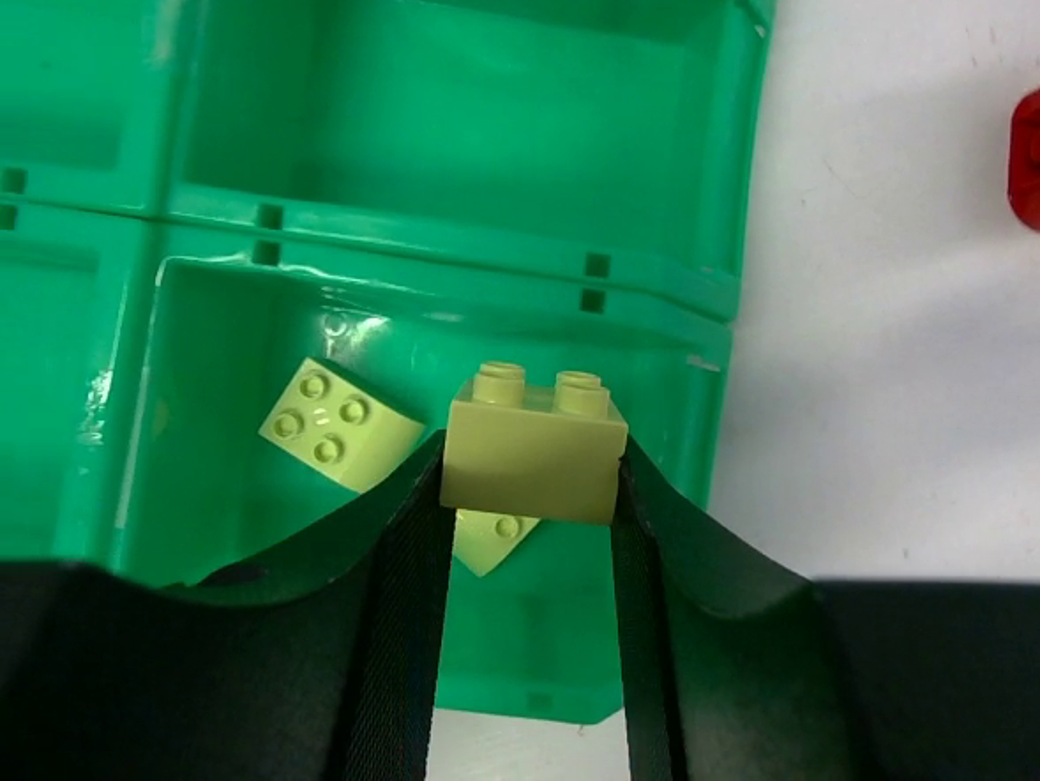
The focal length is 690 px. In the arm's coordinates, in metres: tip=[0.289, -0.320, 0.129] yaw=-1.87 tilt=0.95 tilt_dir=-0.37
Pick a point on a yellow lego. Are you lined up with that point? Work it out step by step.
Yellow lego: pixel (535, 453)
Going straight down, the gripper lands at: (535, 443)
Error right in the picture ~ -0.001 m
Error up in the picture ~ 0.000 m
Picture right, in the arm's axes = (cos(yaw), sin(yaw)) = (cos(-1.87), sin(-1.87)) = (-0.295, -0.956)
Picture up, in the arm's axes = (-sin(yaw), cos(yaw)) = (0.956, -0.295)
Move = error right * picture right + error up * picture up = -0.001 * (-0.295, -0.956) + 0.000 * (0.956, -0.295) = (0.000, 0.001) m
New position = tip + move = (0.289, -0.320) + (0.000, 0.001) = (0.289, -0.319) m
Length of the move = sqrt(0.000**2 + 0.001**2) = 0.001 m
Lined up (within 0.02 m)? 0.001 < 0.02, so yes
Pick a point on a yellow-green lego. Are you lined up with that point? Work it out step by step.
Yellow-green lego: pixel (488, 538)
Going straight down, the gripper lands at: (535, 443)
Error right in the picture ~ -0.012 m
Error up in the picture ~ -0.039 m
Picture right, in the arm's axes = (cos(yaw), sin(yaw)) = (cos(-1.87), sin(-1.87)) = (-0.295, -0.956)
Picture up, in the arm's axes = (-sin(yaw), cos(yaw)) = (0.956, -0.295)
Move = error right * picture right + error up * picture up = -0.012 * (-0.295, -0.956) + (-0.039) * (0.956, -0.295) = (-0.034, 0.023) m
New position = tip + move = (0.289, -0.320) + (-0.034, 0.023) = (0.255, -0.297) m
Length of the move = sqrt((-0.034)**2 + 0.023**2) = 0.041 m
Lined up (within 0.02 m)? 0.041 >= 0.02, so no
